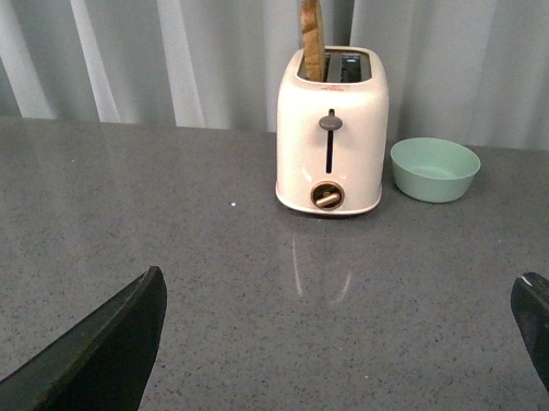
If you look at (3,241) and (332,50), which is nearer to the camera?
(3,241)

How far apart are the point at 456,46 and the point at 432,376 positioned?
0.490m

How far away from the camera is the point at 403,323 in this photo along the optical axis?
0.399 metres

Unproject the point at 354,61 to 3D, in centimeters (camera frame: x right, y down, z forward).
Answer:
(10.9, -19.8, 58.7)

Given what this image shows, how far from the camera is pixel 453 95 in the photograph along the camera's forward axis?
2.199ft

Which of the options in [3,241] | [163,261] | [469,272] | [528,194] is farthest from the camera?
[528,194]

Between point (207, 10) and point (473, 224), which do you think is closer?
point (473, 224)

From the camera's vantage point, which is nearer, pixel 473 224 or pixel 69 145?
pixel 473 224

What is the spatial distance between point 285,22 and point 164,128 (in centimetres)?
30.9

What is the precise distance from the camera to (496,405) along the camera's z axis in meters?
0.327

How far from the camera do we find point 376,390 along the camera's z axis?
0.343 m

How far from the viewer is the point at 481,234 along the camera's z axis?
0.510 meters

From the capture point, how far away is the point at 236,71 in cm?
74.5

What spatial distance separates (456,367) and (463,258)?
0.497ft

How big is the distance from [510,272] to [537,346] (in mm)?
417

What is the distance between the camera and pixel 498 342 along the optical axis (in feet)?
1.234

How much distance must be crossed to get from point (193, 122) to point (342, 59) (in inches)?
12.33

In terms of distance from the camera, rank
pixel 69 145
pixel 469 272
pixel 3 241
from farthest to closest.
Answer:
1. pixel 69 145
2. pixel 3 241
3. pixel 469 272

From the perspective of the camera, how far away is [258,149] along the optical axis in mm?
724

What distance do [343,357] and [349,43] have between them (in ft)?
1.576

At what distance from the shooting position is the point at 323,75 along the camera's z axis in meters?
0.527

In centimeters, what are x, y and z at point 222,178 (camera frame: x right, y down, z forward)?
(-7.6, -4.0, 64.4)

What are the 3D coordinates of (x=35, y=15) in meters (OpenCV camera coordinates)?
(-0.401, -0.319, 0.738)
